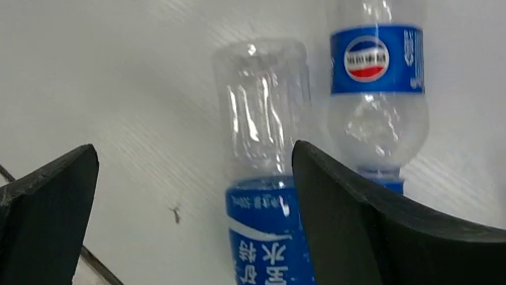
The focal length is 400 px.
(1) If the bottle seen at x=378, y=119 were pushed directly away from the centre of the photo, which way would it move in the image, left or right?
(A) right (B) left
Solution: (A)
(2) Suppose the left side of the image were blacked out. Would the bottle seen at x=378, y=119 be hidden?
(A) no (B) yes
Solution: (A)
